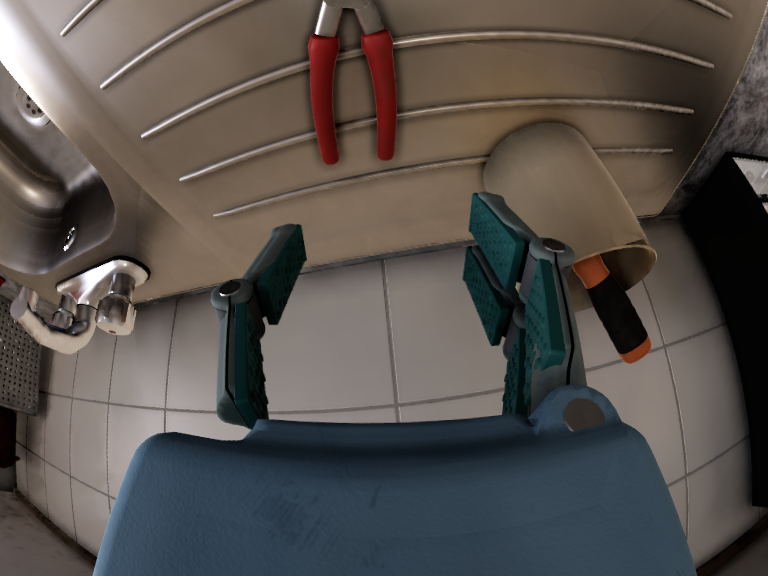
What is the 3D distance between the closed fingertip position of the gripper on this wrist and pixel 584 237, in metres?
0.119

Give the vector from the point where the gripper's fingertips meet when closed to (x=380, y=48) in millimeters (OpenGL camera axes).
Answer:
(-3, 116, -9)

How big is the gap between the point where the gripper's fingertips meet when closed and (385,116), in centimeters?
11.1

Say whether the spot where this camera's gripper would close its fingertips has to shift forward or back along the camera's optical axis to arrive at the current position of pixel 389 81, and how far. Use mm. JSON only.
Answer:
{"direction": "forward", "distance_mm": 31}

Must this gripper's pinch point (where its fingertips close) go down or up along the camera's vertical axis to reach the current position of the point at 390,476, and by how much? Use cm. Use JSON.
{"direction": "down", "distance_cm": 3.6}

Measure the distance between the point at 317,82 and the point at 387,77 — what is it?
0.134 feet

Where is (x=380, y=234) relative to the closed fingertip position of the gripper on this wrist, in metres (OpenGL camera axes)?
(-0.005, 0.042, -0.197)

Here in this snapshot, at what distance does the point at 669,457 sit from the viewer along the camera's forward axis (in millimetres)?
208

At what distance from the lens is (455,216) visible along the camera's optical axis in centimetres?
31.0

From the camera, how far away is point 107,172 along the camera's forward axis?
0.618 feet

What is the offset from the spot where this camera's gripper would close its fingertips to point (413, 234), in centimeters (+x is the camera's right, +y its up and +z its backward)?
(3.0, 4.3, -20.1)

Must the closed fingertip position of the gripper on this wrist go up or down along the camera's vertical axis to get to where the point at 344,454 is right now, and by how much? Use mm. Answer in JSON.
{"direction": "down", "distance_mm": 36}

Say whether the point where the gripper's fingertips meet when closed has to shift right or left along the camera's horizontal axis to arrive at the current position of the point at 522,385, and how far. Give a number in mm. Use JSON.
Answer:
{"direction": "right", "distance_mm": 37}

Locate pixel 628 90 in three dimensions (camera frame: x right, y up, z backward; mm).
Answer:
(192, 155, -164)

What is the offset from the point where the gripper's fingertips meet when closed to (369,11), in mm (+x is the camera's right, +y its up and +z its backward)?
(-8, 128, 10)

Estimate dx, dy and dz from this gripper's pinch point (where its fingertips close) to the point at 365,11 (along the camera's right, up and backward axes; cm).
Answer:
(-1.0, 12.8, 1.0)

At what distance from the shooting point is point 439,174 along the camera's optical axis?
0.257m

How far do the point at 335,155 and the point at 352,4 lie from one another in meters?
0.111

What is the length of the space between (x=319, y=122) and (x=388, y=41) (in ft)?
0.229

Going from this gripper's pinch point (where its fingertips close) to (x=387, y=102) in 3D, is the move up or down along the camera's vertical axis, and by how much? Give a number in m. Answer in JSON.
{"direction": "up", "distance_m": 0.101}
